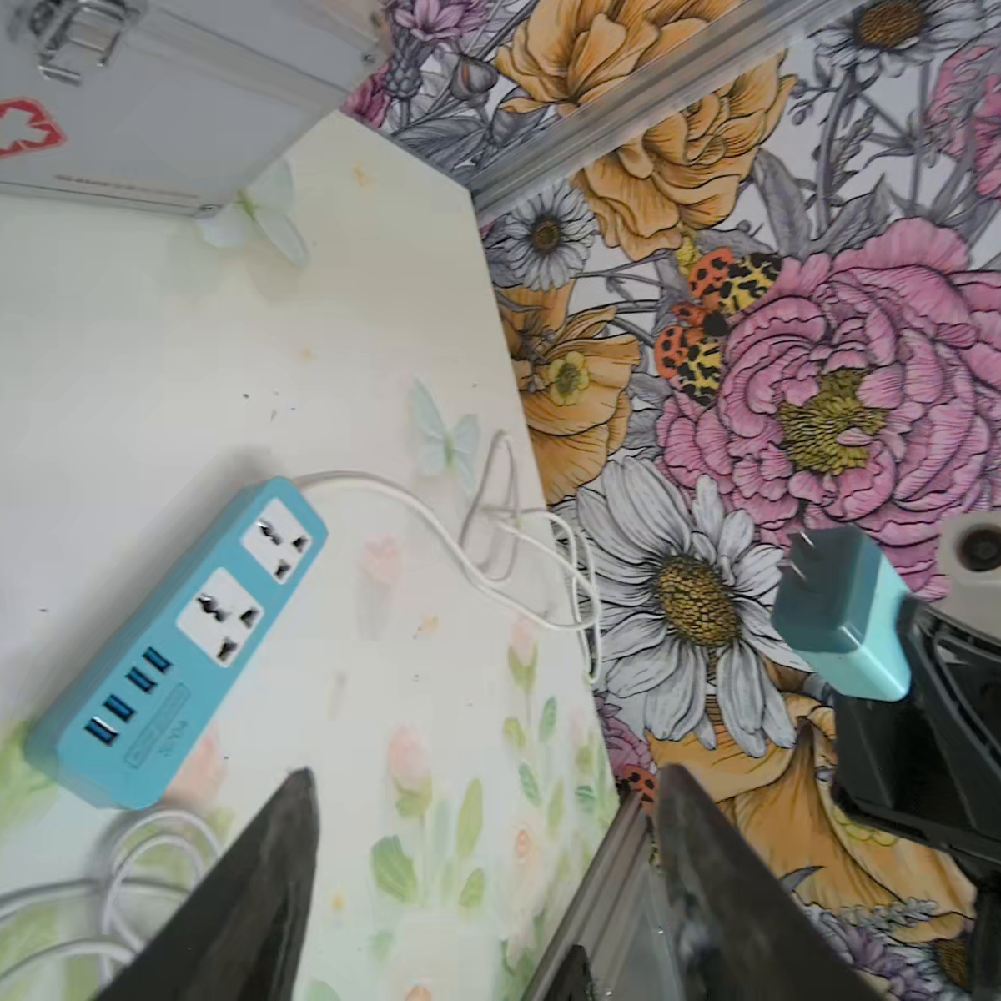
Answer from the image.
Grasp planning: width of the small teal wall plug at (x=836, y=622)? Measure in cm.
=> 4.3
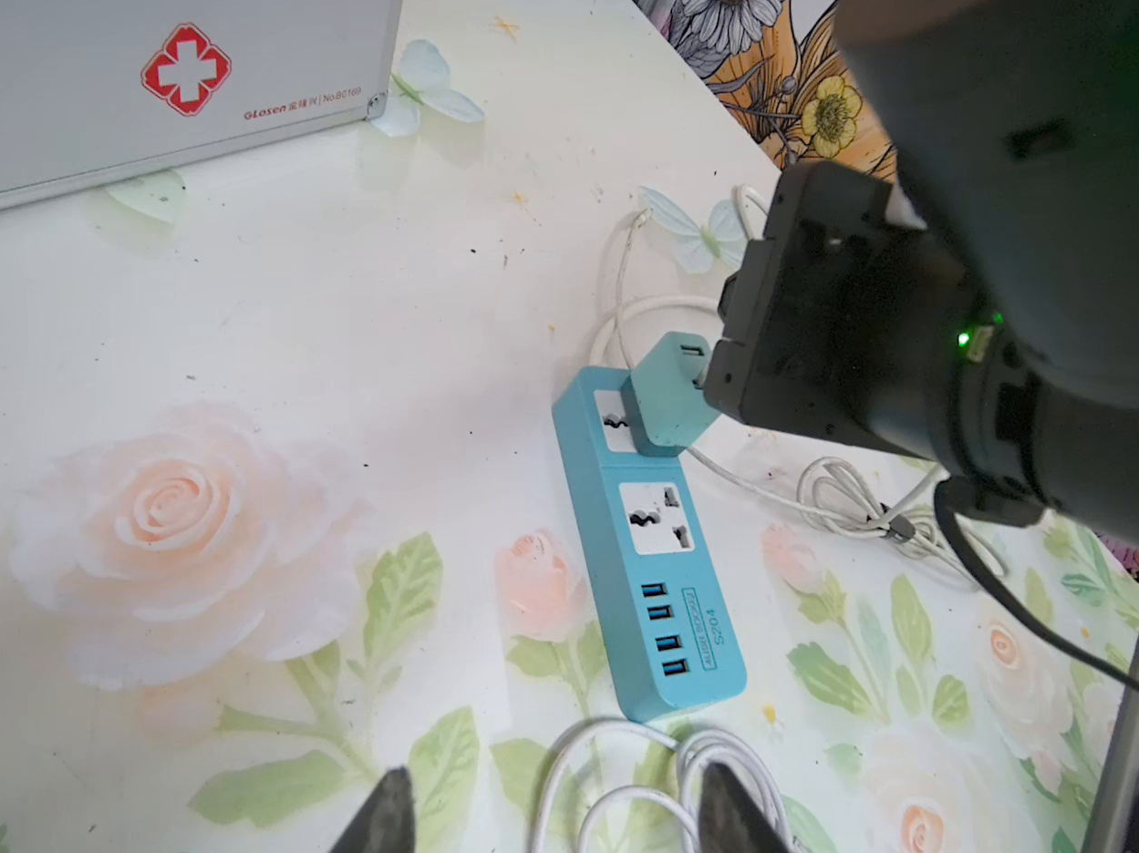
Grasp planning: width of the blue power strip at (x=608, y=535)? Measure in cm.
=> 5.8
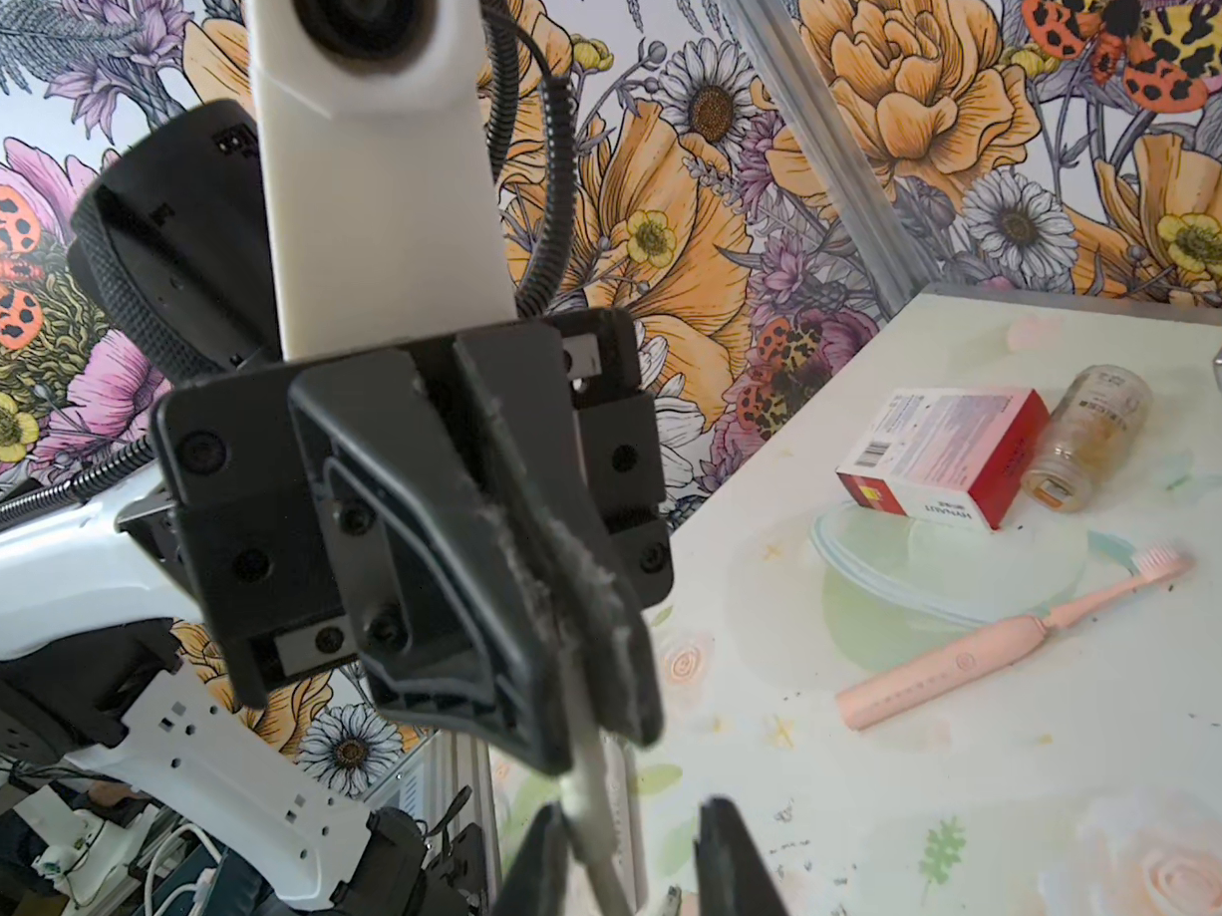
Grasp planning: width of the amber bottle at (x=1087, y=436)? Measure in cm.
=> 6.2
